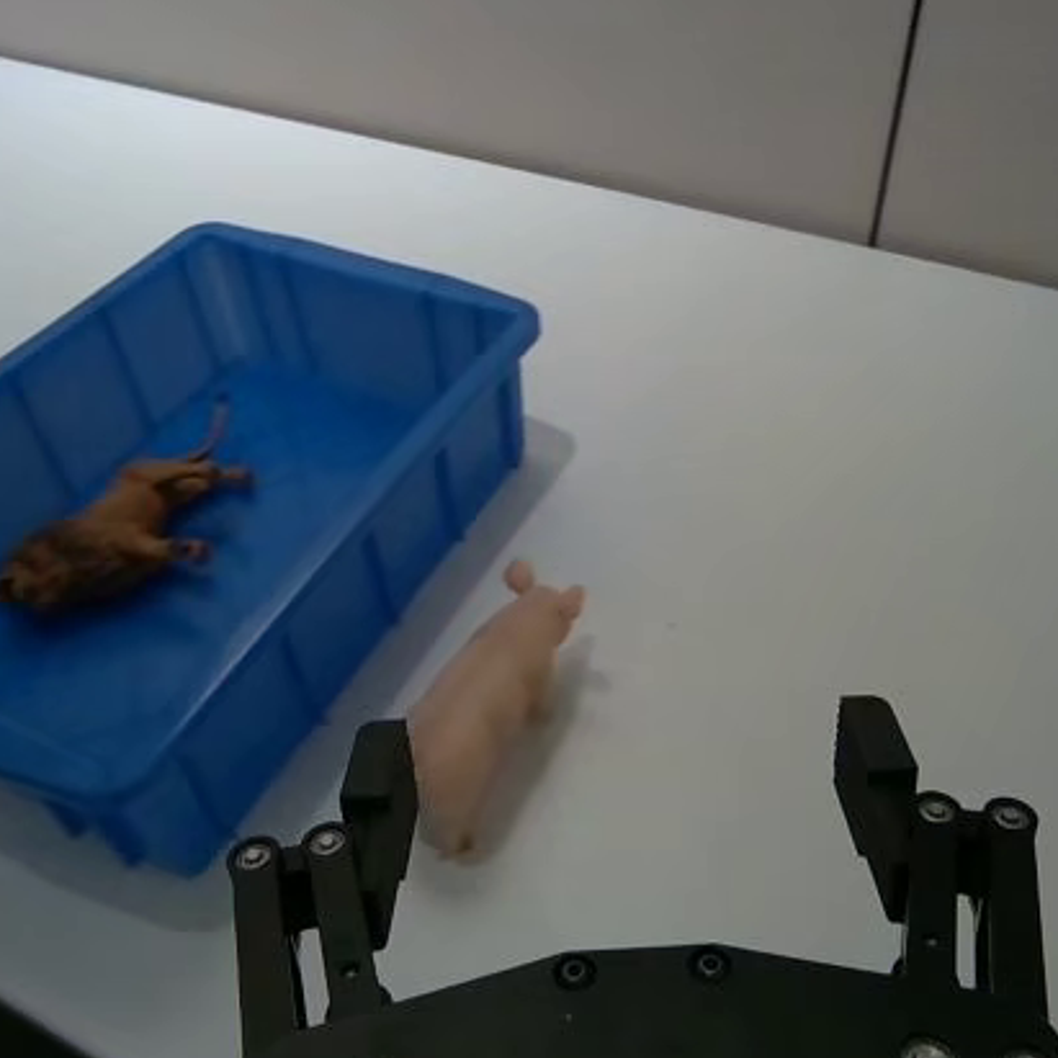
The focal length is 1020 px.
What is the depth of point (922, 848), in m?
0.14
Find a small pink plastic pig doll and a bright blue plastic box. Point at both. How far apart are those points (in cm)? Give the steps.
Small pink plastic pig doll: at (477, 709), depth ≈ 30.2 cm
Bright blue plastic box: at (243, 299), depth ≈ 47.0 cm
Difference across the image ≈ 19.9 cm
Depth difference = 47.0 - 30.2 = 16.8 cm
Distance = √(difference across the image² + depth difference²) = √(19.9² + 16.8²) = 26.0 cm
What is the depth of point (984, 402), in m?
0.47
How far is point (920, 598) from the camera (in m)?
0.39
